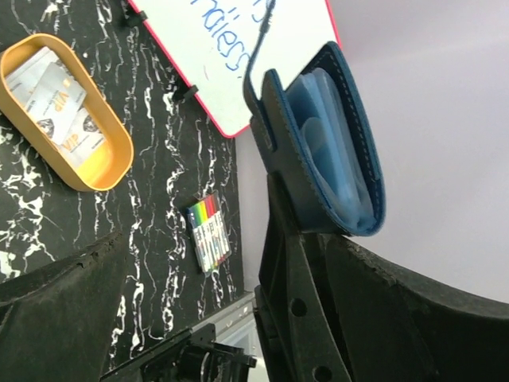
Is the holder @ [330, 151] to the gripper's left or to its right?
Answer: right
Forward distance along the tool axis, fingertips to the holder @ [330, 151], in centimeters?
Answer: 1.4
